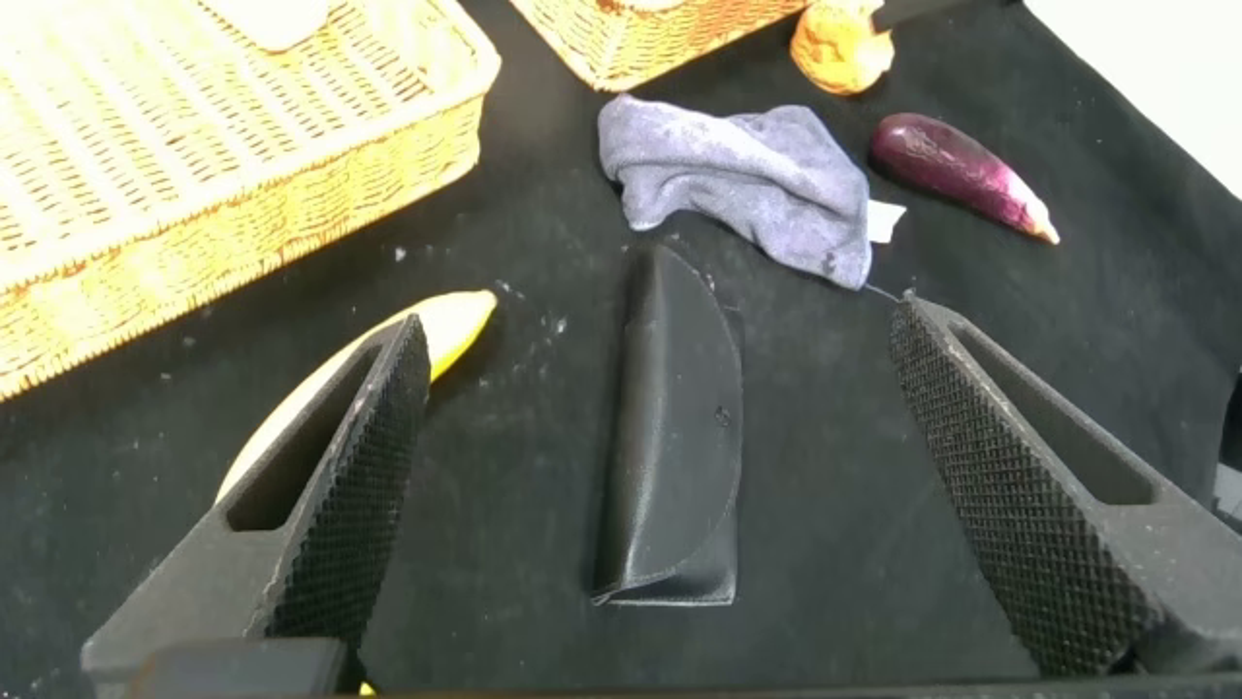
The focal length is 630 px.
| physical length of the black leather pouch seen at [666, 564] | 0.162 m |
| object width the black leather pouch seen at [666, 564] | 0.061 m |
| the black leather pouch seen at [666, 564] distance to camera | 0.263 m |
